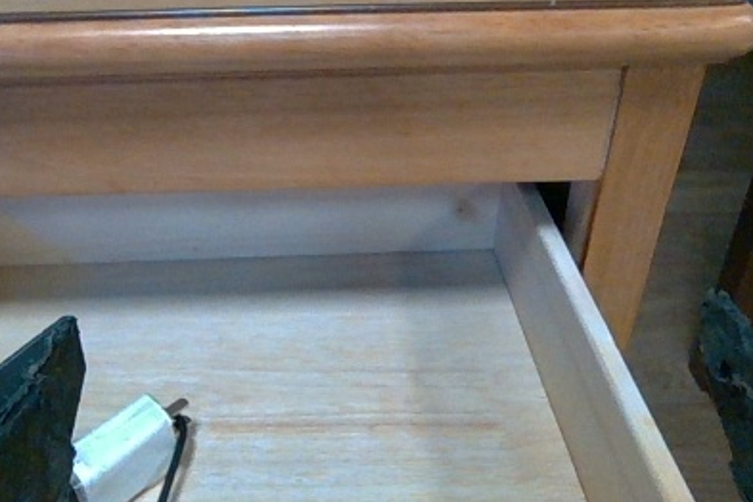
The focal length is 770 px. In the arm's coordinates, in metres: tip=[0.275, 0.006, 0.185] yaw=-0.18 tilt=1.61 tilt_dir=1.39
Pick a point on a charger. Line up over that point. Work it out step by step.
Charger: pixel (121, 458)
Where the gripper would land: below the image
Gap right in the image ≈ -0.095 m
Gap up in the image ≈ 0.144 m
Image right, in the arm's axes = (cos(yaw), sin(yaw)) = (cos(-0.18), sin(-0.18)) = (0.984, -0.179)
Image up, in the arm's axes = (-sin(yaw), cos(yaw)) = (0.179, 0.984)
Move = gap right × image right + gap up × image up = -0.095 × (0.984, -0.179) + 0.144 × (0.179, 0.984) = (-0.068, 0.159) m
New position = tip + move = (0.275, 0.006) + (-0.068, 0.159) = (0.207, 0.165) m
Length of the move = √((-0.068)² + 0.159²) = 0.173 m
Lined up before moving (within 0.02 m)? 0.173 ≥ 0.02, so no
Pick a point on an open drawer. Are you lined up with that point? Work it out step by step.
Open drawer: pixel (568, 368)
Where the gripper would land: below the image
Gap right in the image ≈ 0.100 m
Gap up in the image ≈ 0.186 m
Image right, in the arm's axes = (cos(yaw), sin(yaw)) = (cos(-0.18), sin(-0.18)) = (0.984, -0.179)
Image up, in the arm's axes = (-sin(yaw), cos(yaw)) = (0.179, 0.984)
Move = gap right × image right + gap up × image up = 0.100 × (0.984, -0.179) + 0.186 × (0.179, 0.984) = (0.132, 0.165) m
New position = tip + move = (0.275, 0.006) + (0.132, 0.165) = (0.407, 0.171) m
Length of the move = √(0.132² + 0.165²) = 0.211 m
Lined up (within 0.02 m)? 0.211 ≥ 0.02, so no
